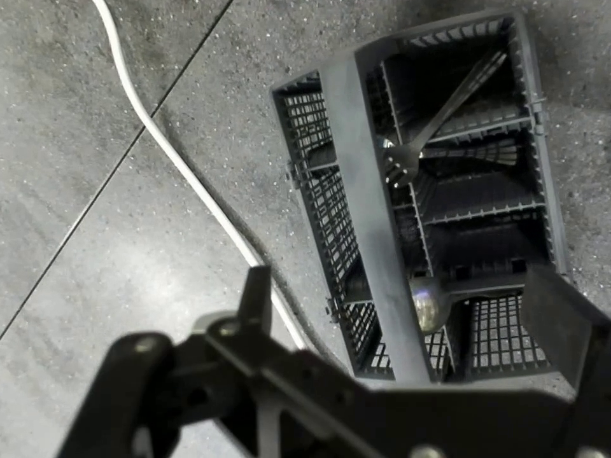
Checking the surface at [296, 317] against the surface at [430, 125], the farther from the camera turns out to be the surface at [296, 317].
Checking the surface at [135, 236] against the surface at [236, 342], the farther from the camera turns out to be the surface at [135, 236].
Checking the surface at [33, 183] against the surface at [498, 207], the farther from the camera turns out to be the surface at [33, 183].
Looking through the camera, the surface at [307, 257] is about 46.1 centimetres away.
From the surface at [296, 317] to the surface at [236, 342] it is 38.3 centimetres.
